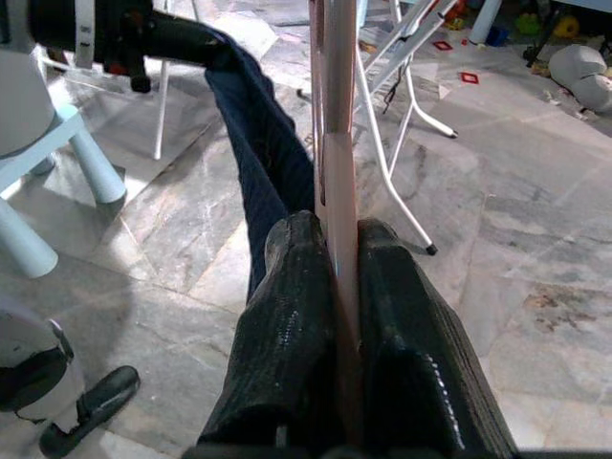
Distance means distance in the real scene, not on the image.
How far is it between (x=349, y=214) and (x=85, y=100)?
159.0cm

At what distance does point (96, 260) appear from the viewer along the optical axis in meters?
1.03

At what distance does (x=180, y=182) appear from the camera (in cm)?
121.2

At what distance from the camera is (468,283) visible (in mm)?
1081

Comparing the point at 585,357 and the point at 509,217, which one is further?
the point at 509,217

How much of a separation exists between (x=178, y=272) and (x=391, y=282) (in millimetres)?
1028

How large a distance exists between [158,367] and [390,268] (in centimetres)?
93.5

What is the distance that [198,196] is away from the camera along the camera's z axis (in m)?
1.18

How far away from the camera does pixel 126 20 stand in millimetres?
258

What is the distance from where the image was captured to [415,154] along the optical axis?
1390mm

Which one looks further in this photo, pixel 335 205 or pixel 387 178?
pixel 387 178

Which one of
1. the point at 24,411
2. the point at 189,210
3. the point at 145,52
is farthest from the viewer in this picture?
the point at 189,210

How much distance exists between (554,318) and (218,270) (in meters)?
0.91

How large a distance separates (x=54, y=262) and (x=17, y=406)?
22.74 inches

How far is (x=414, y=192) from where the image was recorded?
50.09 inches

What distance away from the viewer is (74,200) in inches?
44.70

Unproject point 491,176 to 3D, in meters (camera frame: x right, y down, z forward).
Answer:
(0.653, -0.168, 1.358)

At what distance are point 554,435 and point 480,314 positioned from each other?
0.30 meters

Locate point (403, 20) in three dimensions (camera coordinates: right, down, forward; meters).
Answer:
(0.278, -0.574, 1.098)

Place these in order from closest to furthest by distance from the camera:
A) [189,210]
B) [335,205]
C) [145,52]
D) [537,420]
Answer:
[335,205] < [145,52] < [537,420] < [189,210]

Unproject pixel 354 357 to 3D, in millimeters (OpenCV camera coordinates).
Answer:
(8, 22, 66)

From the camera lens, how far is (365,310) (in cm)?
6.6

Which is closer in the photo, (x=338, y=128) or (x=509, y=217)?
(x=338, y=128)
